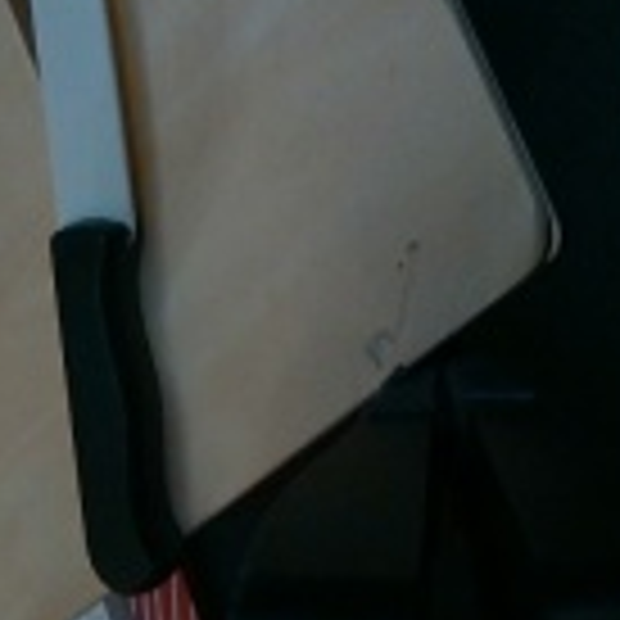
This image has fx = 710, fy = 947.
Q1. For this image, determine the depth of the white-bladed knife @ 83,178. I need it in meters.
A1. approx. 0.146m

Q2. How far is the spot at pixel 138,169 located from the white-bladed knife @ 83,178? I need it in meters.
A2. approx. 0.010m

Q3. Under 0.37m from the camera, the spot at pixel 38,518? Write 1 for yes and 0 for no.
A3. 1

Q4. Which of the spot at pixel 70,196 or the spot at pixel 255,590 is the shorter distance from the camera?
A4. the spot at pixel 255,590

